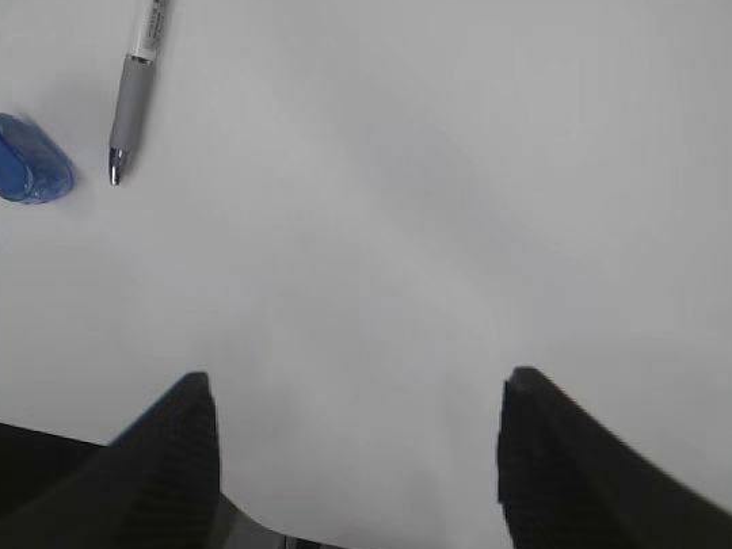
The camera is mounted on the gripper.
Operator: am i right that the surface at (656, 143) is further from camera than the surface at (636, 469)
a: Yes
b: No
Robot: a
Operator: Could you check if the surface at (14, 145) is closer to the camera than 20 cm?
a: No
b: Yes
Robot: a
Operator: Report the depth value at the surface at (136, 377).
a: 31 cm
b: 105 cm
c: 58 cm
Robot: a
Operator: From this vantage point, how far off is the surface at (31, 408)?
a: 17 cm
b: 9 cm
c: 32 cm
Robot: c
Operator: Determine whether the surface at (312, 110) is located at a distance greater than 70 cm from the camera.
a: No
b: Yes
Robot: a
